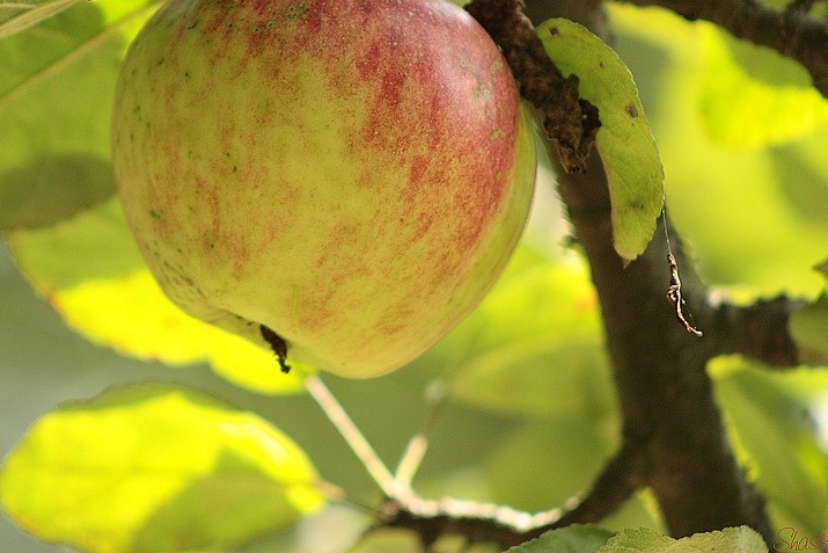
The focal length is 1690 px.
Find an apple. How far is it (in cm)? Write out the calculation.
Position in the image: (321, 162)
Endpoints: (126, 58), (505, 260)
Apparent size = sqrt((505 - 126)^2 + (260 - 58)^2) = 429 px
True size: about 6.8 cm
Distance from the camera = focal length * true size / apparent size = 1690 * 6.8 / 429 = 26.8 cm
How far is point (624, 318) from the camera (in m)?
0.325
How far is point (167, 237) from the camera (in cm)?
27.7
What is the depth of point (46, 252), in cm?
37.6
